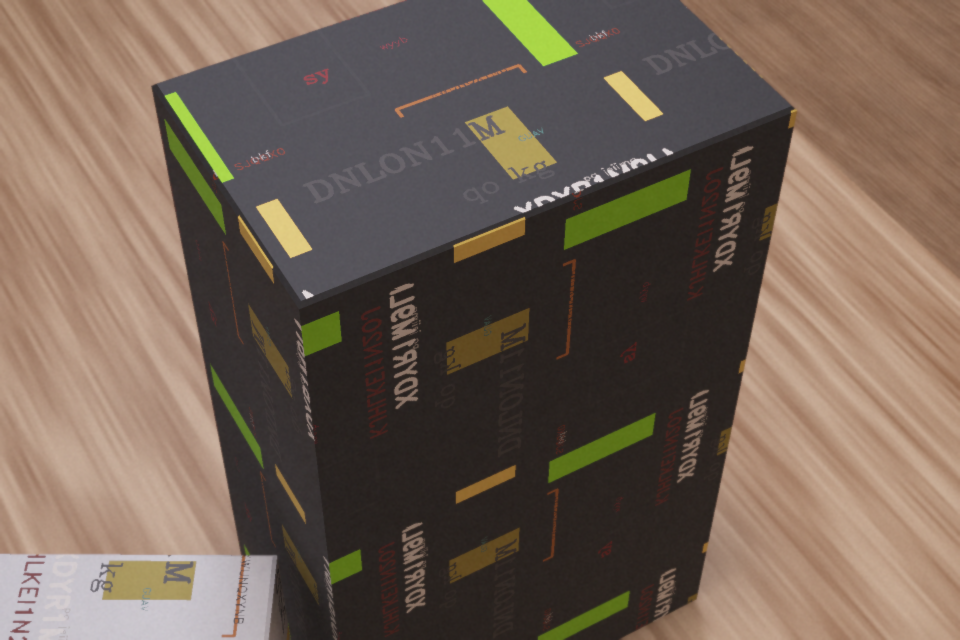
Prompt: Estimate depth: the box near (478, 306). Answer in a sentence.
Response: The camera depth at the box near (478, 306) is 271 millimetres.

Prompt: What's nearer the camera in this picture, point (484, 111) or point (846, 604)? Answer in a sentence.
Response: From the camera's viewpoint, the closer of point (484, 111) and point (846, 604) is point (484, 111).

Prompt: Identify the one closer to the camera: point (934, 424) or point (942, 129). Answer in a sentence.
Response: Comparing how far point (934, 424) and point (942, 129) are from the camera, the nearer is point (934, 424).

